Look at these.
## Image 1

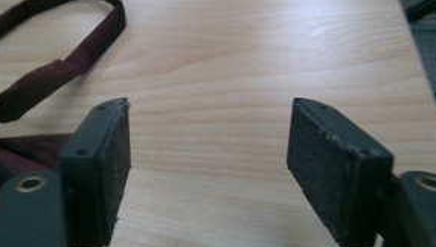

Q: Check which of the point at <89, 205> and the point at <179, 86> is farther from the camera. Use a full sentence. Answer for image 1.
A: From the camera's viewpoint, the farther of the point at <89, 205> and the point at <179, 86> is the point at <179, 86>.
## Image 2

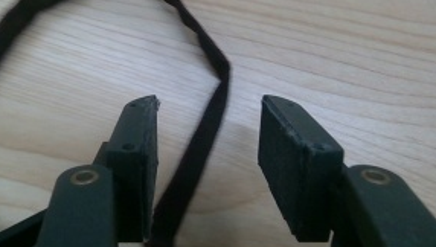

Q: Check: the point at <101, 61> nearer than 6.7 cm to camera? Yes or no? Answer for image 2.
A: No.
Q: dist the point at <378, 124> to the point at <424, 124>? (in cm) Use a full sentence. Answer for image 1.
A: The actual distance between the point at <378, 124> and the point at <424, 124> is close to 1.8 cm.
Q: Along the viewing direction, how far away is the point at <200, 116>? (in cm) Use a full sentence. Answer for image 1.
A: The point at <200, 116> appears at a camera distance of 16.4 cm.
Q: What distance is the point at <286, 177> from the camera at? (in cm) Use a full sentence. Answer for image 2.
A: The camera sees the point at <286, 177> at a depth of 8.4 cm.
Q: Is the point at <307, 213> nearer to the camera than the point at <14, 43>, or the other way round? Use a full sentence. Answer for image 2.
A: Checking the point at <14, 43> against the point at <307, 213>, the one with less depth is the point at <307, 213>.
